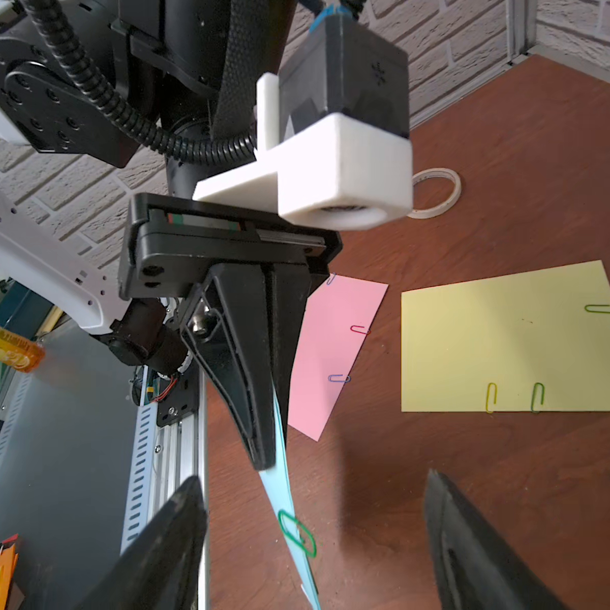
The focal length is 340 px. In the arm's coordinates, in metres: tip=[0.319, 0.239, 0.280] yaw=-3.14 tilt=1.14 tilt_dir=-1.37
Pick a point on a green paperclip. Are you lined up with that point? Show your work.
Green paperclip: at (282, 513)
Going straight down, the gripper lands at: (444, 548)
Error right in the image ≈ -0.039 m
Error up in the image ≈ 0.002 m
Image right, in the arm's axes = (cos(yaw), sin(yaw)) = (cos(-3.14), sin(-3.14)) = (-1.000, -0.002)
Image up, in the arm's axes = (-sin(yaw), cos(yaw)) = (0.002, -1.000)
Move = error right * image right + error up * image up = -0.039 * (-1.000, -0.002) + 0.002 * (0.002, -1.000) = (0.039, -0.002) m
Goal = tip + move = (0.319, 0.239) + (0.039, -0.002) = (0.358, 0.237) m
Length of the move = sqrt(0.039^2 + (-0.002)^2) = 0.039 m
Lined up (within 0.02 m)? 0.039 >= 0.02, so no
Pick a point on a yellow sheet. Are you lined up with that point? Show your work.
Yellow sheet: at (513, 341)
Going straight down, the gripper lands at: (444, 548)
Error right in the image ≈ 0.103 m
Error up in the image ≈ 0.166 m
Image right, in the arm's axes = (cos(yaw), sin(yaw)) = (cos(-3.14), sin(-3.14)) = (-1.000, -0.002)
Image up, in the arm's axes = (-sin(yaw), cos(yaw)) = (0.002, -1.000)
Move = error right * image right + error up * image up = 0.103 * (-1.000, -0.002) + 0.166 * (0.002, -1.000) = (-0.103, -0.166) m
Goal = tip + move = (0.319, 0.239) + (-0.103, -0.166) = (0.216, 0.073) m
Length of the move = sqrt((-0.103)^2 + (-0.166)^2) = 0.195 m
Lined up (within 0.02 m)? 0.195 >= 0.02, so no
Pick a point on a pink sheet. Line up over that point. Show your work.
Pink sheet: at (343, 303)
Going straight down, the gripper lands at: (444, 548)
Error right in the image ≈ -0.084 m
Error up in the image ≈ 0.268 m
Image right, in the arm's axes = (cos(yaw), sin(yaw)) = (cos(-3.14), sin(-3.14)) = (-1.000, -0.002)
Image up, in the arm's axes = (-sin(yaw), cos(yaw)) = (0.002, -1.000)
Move = error right * image right + error up * image up = -0.084 * (-1.000, -0.002) + 0.268 * (0.002, -1.000) = (0.085, -0.268) m
Goal = tip + move = (0.319, 0.239) + (0.085, -0.268) = (0.404, -0.029) m
Length of the move = sqrt(0.085^2 + (-0.268)^2) = 0.281 m
Lined up already (within 0.02 m)? 0.281 >= 0.02, so no
